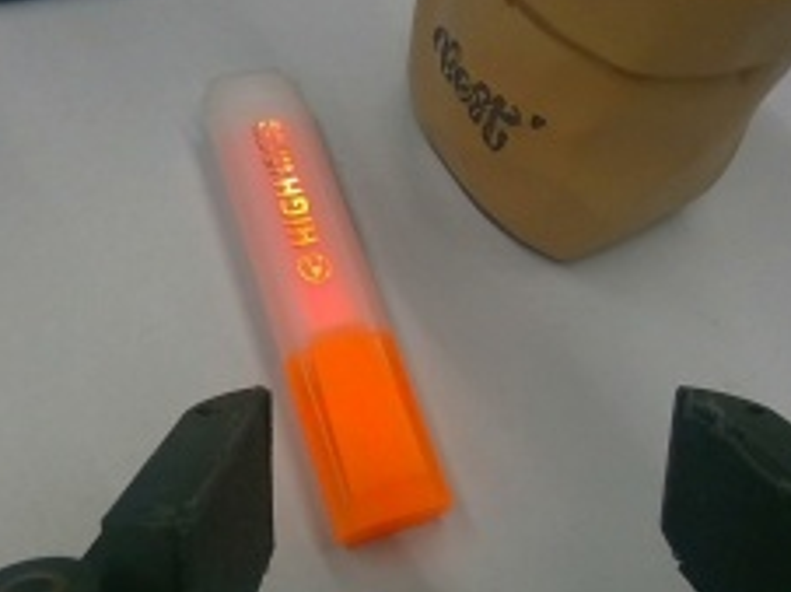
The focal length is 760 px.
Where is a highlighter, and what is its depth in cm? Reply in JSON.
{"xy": [369, 443], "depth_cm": 14.8}
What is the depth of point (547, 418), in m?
0.169
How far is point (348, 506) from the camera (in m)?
0.144
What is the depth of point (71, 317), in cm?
16.8
